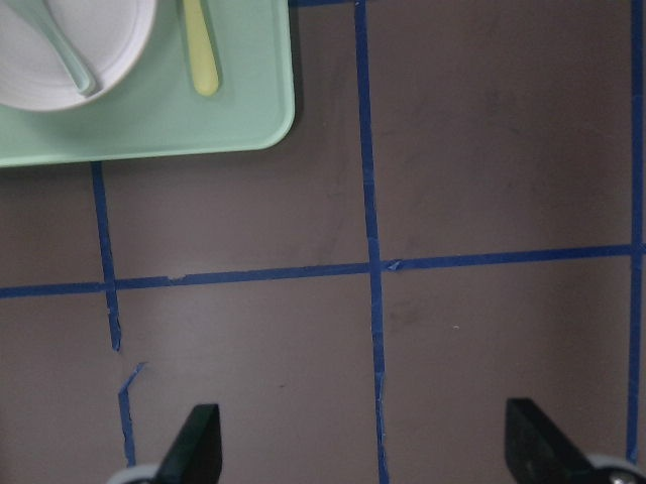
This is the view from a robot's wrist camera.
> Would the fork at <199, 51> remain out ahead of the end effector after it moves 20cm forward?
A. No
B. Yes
B. Yes
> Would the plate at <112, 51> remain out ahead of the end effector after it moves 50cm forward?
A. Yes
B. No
B. No
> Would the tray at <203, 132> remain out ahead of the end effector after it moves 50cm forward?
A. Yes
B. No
B. No
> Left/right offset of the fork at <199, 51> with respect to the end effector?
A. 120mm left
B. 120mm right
A. 120mm left
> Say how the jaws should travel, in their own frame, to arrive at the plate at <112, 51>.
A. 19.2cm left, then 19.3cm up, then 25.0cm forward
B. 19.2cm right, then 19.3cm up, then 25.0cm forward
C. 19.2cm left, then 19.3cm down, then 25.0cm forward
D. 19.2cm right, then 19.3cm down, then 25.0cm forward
A. 19.2cm left, then 19.3cm up, then 25.0cm forward
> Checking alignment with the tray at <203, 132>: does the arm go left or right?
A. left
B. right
A. left
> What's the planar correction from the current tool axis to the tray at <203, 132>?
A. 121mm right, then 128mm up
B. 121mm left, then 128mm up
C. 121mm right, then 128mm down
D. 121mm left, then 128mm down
B. 121mm left, then 128mm up
